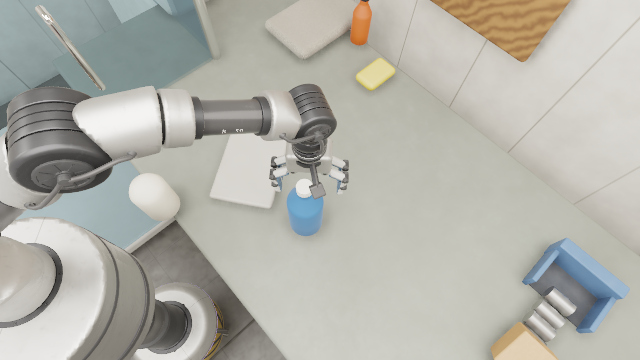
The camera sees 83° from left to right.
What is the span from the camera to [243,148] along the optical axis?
1.204m

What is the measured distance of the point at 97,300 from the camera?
70.6 centimetres

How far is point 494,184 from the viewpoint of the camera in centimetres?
119.1

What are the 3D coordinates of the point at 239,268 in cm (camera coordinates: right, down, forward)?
(-23.3, 25.6, 105.9)

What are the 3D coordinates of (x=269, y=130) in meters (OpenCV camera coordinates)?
(-0.072, -0.071, 0.525)

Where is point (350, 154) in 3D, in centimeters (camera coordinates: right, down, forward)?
(10.2, -8.6, 122.8)

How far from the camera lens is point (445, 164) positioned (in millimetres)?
1219

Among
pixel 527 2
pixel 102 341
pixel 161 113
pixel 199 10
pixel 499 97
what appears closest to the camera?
pixel 161 113

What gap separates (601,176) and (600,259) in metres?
0.300

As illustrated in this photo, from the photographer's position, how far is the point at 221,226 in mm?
1112

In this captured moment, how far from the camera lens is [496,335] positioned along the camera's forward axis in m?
0.996

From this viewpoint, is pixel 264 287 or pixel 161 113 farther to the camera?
pixel 264 287

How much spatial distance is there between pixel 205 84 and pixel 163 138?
0.968 meters

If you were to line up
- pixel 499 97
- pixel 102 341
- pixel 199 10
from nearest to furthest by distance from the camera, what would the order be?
pixel 102 341, pixel 199 10, pixel 499 97

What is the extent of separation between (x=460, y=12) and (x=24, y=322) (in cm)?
139.4

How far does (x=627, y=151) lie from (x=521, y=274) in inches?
19.61

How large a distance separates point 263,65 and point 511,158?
94.5cm

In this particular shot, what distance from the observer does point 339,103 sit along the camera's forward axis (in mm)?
1317

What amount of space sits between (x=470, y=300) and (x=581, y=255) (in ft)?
1.066

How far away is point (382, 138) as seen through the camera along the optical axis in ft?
4.125

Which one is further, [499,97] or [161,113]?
[499,97]

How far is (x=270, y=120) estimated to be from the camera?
0.515 metres

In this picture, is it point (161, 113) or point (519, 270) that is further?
point (519, 270)
